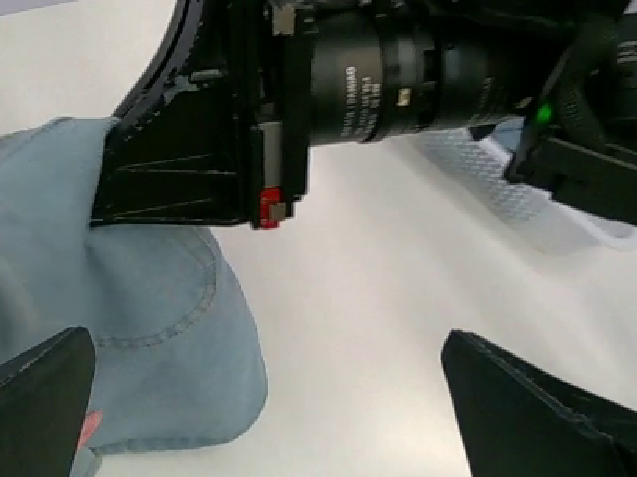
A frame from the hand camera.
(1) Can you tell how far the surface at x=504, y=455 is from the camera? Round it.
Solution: 11 centimetres
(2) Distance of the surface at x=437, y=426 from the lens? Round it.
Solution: 59 centimetres
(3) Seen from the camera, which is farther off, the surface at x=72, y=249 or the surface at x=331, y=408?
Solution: The surface at x=331, y=408
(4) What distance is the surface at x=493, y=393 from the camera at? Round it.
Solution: 12 centimetres
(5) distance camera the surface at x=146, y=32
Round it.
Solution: 72 centimetres
